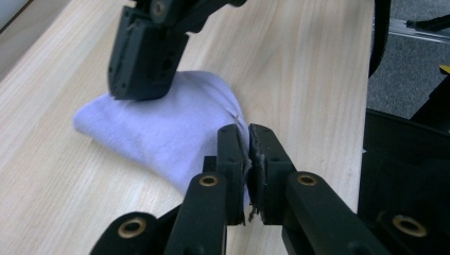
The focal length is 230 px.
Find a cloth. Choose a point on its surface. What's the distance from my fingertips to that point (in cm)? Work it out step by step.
Where the fingertips would meet: at (244, 142), depth ≈ 11.4 cm
Cloth: at (159, 131), depth ≈ 11.1 cm
Forward = object depth − fingertip depth = 11.1 − 11.4 = -0.3 cm
Right of the fingertips ≈ -4.1 cm
Down from the fingertips ≈ -0.6 cm
Distance = √(forward² + right² + down²) = √((-0.3)² + (-4.1)² + (-0.6)²) = 4.2 cm
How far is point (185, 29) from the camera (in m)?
0.087
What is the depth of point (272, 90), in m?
0.150
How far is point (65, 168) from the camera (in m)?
0.130
